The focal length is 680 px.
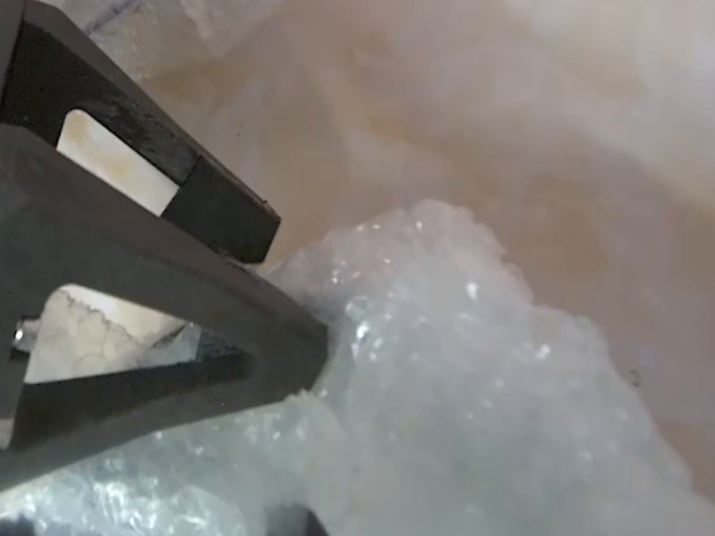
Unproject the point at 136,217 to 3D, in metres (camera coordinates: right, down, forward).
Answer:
(-0.038, -0.008, 0.112)

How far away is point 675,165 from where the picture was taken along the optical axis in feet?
0.632

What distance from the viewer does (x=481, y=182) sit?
203 mm

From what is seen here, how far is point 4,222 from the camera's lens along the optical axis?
89mm

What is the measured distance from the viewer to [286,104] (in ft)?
0.736

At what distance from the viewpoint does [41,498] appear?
14.6cm

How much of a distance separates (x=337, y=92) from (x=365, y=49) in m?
0.016

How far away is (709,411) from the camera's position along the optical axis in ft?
0.593

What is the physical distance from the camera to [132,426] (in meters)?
0.130

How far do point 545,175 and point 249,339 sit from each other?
0.335 ft

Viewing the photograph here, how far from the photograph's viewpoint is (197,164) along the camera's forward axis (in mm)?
162

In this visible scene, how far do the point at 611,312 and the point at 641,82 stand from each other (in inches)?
2.20

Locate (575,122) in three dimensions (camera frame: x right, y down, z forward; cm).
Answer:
(5.4, -3.7, 20.0)

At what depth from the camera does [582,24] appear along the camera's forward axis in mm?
205

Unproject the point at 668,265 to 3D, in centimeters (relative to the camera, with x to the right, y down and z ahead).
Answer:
(6.8, -0.2, 18.8)
